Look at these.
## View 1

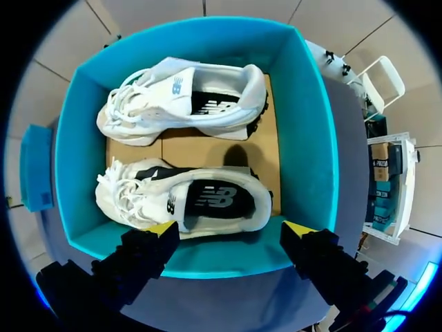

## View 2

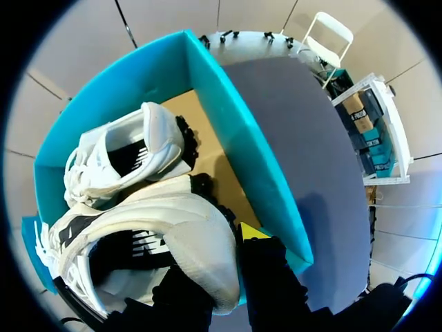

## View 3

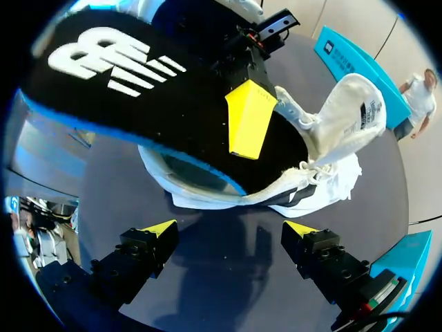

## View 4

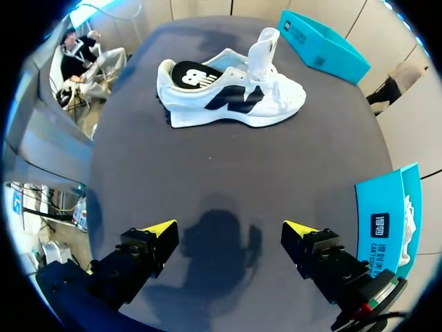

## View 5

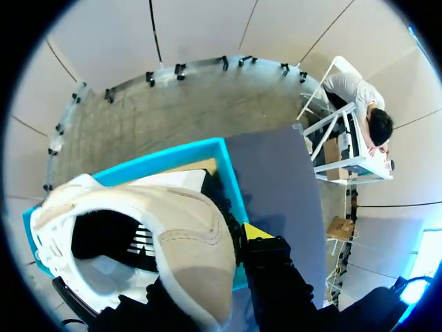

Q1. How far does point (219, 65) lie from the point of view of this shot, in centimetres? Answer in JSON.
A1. {"estimate_cm": 134.1}

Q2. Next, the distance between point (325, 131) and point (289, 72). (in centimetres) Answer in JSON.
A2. {"estimate_cm": 113.6}

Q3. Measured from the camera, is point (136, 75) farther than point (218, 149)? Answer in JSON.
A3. {"estimate": true}

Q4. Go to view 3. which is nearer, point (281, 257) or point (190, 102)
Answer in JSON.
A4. {"estimate": "point (190, 102)"}

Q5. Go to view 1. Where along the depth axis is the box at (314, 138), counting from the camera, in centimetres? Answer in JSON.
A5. {"estimate_cm": 14.5}

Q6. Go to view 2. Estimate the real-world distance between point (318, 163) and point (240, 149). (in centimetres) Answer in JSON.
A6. {"estimate_cm": 20.7}

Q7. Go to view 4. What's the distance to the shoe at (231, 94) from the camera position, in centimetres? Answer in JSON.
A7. {"estimate_cm": 20.2}

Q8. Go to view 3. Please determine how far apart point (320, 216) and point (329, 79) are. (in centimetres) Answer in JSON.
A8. {"estimate_cm": 40.8}

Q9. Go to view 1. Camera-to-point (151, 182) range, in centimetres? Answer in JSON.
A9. {"estimate_cm": 14.9}

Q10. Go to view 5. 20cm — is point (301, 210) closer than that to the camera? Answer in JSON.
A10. {"estimate": false}

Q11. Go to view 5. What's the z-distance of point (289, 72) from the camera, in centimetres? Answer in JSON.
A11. {"estimate_cm": 155.3}

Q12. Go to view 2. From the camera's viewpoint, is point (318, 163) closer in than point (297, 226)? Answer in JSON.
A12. {"estimate": false}

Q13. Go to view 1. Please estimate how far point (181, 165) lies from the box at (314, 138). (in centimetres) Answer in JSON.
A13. {"estimate_cm": 20.6}

